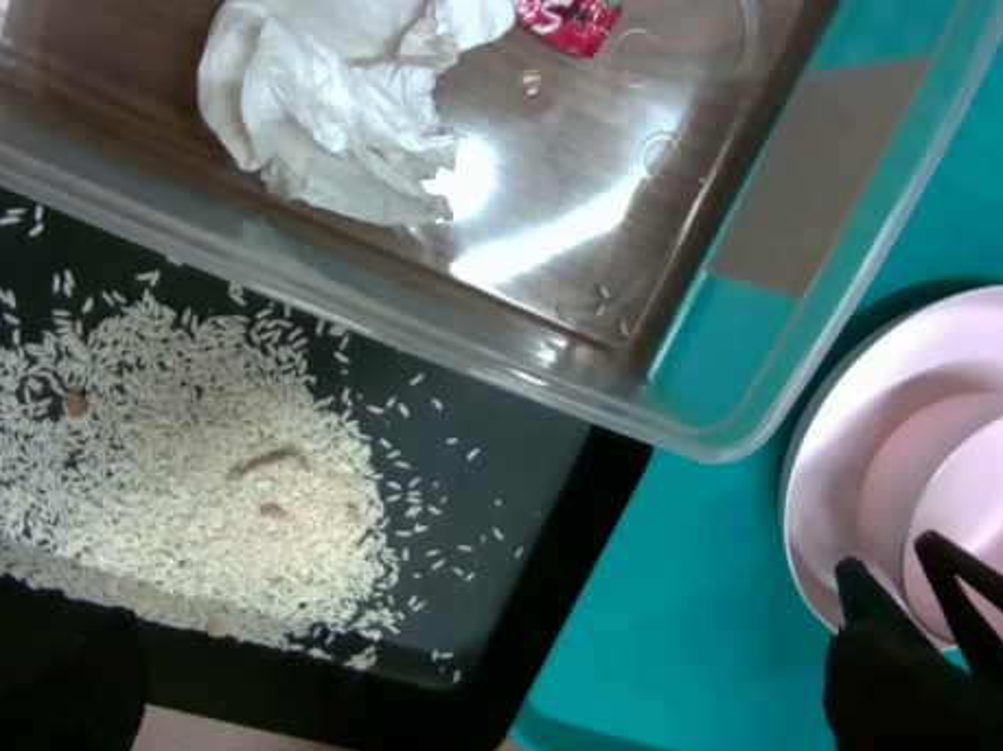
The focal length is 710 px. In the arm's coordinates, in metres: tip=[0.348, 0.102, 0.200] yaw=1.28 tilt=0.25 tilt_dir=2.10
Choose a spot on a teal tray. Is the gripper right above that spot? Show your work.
Teal tray: pixel (679, 682)
Spot straight below the gripper: (403, 346)
Offset right in the picture ≈ 0.137 m
Offset up in the picture ≈ -0.180 m
Picture right, in the arm's axes = (cos(yaw), sin(yaw)) = (cos(1.28), sin(1.28)) = (0.287, 0.958)
Picture up, in the arm's axes = (-sin(yaw), cos(yaw)) = (-0.958, 0.287)
Move = offset right × picture right + offset up × picture up = 0.137 × (0.287, 0.958) + (-0.180) × (-0.958, 0.287) = (0.212, 0.080) m
Goal = tip + move = (0.348, 0.102) + (0.212, 0.080) = (0.560, 0.182) m
Length of the move = √(0.212² + 0.080²) = 0.227 m
Lined up (within 0.02 m)? 0.227 ≥ 0.02, so no
